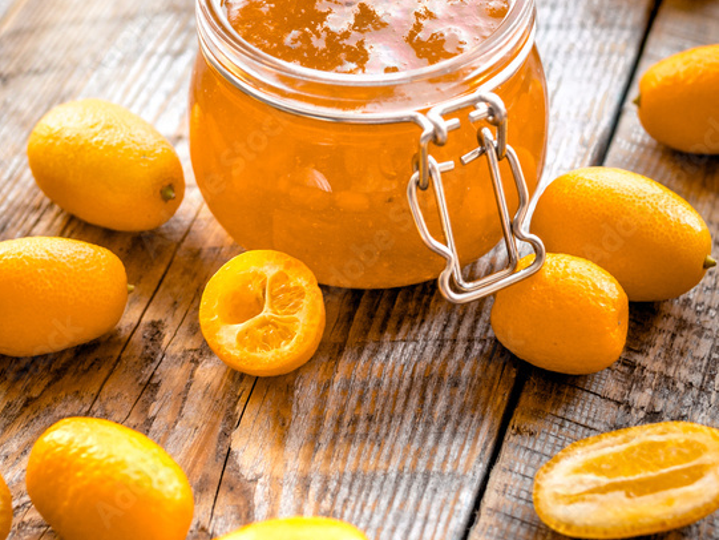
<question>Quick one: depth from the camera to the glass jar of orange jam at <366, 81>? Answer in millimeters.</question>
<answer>About 428 mm.</answer>
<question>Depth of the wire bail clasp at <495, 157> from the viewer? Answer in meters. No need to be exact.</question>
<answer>About 0.43 m.</answer>
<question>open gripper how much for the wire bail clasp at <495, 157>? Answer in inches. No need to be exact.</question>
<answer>About 1 in.</answer>
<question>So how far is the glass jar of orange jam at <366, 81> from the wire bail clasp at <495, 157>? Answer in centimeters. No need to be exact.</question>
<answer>About 3 cm.</answer>
